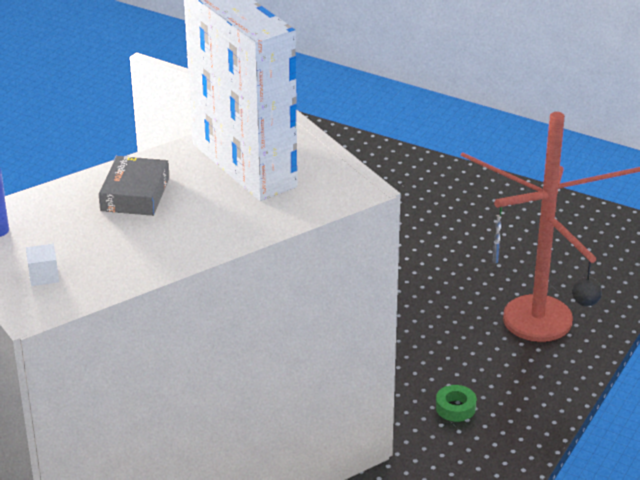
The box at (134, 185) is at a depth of 1.98 m.
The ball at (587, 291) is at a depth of 2.31 m.
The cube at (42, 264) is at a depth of 1.85 m.
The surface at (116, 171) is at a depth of 2.01 m.
